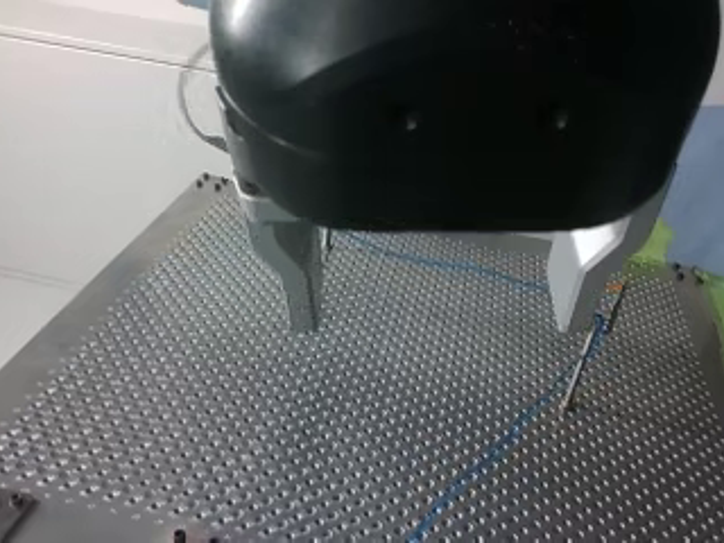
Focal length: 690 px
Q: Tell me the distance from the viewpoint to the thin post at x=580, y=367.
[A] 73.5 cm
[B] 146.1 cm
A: A
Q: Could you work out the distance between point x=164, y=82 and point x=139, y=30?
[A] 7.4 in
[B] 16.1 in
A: A
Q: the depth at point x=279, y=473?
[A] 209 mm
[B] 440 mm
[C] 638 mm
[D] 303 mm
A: C
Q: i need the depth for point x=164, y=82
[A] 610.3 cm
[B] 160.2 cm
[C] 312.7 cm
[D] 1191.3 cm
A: B
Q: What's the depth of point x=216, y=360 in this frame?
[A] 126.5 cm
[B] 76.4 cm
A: B
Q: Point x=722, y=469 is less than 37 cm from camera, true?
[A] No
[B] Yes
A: A
